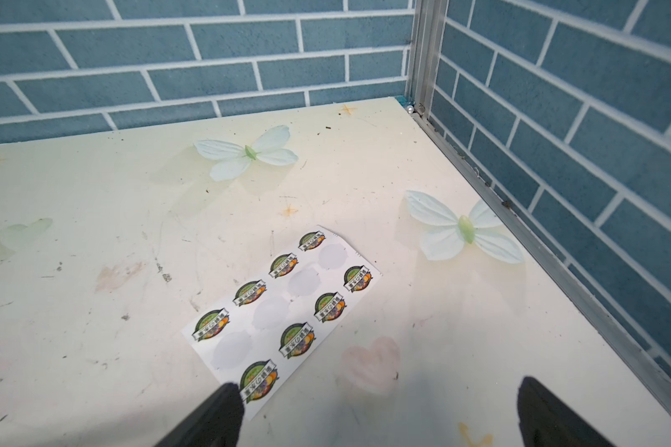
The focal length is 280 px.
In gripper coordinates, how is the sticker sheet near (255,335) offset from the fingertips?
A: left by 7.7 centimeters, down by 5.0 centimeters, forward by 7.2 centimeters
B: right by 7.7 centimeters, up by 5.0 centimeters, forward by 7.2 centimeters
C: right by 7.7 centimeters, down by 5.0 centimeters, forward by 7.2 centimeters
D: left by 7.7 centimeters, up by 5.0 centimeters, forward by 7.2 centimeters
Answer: A
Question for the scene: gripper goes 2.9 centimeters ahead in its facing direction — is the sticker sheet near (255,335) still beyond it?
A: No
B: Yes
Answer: B
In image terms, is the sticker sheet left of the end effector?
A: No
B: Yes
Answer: B
